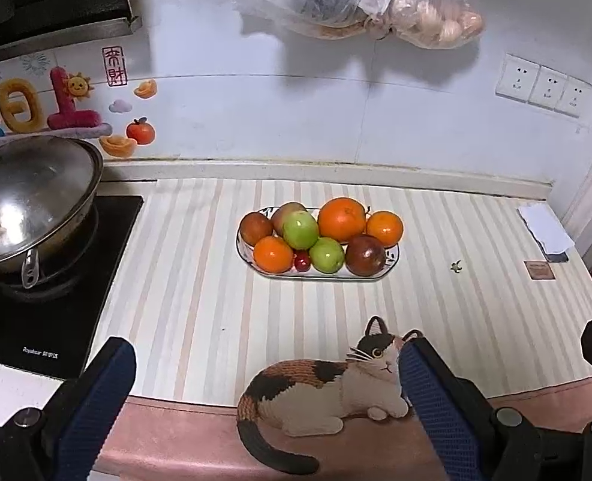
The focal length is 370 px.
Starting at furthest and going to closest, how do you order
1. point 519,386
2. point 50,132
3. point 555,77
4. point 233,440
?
point 50,132
point 555,77
point 519,386
point 233,440

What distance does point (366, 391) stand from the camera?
47.6cm

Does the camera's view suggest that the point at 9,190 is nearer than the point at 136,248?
Yes

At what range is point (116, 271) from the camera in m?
0.580

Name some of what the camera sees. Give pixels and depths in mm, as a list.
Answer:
- hob (23, 311): 491 mm

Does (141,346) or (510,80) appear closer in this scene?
(141,346)

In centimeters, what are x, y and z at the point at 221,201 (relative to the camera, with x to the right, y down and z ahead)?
(-14.8, -7.7, 71.9)

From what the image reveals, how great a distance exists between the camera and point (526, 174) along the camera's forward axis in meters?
0.785

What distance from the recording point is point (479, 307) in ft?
1.925

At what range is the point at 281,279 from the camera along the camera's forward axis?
0.600m

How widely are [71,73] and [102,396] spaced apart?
0.714m

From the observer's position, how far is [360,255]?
22.56 inches

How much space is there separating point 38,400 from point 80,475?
0.497m

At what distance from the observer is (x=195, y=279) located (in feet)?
1.923

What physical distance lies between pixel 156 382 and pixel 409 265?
1.516 feet

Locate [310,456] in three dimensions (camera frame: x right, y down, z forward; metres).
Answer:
(0.023, 0.272, 0.408)

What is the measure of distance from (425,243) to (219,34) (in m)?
0.537

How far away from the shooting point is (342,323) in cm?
55.3
